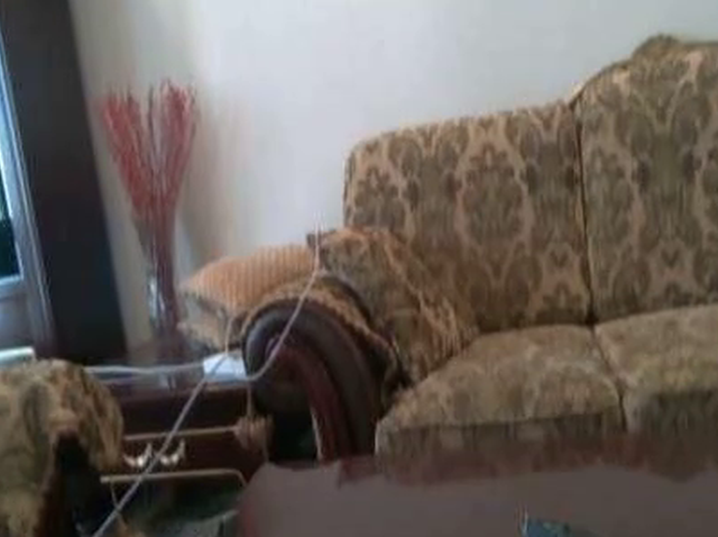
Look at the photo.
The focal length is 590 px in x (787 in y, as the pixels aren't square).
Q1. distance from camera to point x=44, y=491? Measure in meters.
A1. 0.951 m.

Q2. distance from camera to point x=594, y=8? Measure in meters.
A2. 1.999 m.

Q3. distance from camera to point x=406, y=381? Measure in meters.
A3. 1.395 m.

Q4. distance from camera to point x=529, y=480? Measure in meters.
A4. 0.730 m.

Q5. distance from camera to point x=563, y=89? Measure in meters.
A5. 2.030 m.

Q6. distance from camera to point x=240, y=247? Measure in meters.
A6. 2.347 m.

